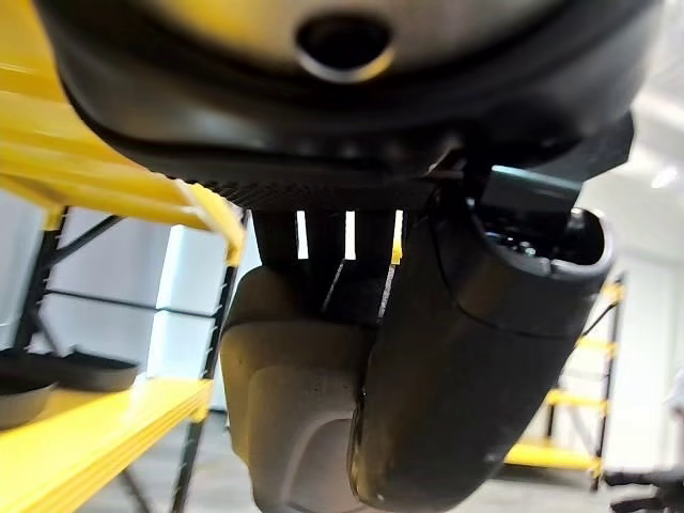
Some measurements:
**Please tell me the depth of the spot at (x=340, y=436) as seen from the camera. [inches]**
4.2 inches

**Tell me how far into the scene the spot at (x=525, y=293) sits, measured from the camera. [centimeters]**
6.2 centimeters

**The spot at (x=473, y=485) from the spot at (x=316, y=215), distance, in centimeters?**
9.2 centimeters

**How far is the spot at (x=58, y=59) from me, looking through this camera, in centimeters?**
5.0 centimeters

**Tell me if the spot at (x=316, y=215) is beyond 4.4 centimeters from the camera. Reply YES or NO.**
YES

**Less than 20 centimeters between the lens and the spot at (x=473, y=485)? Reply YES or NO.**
YES

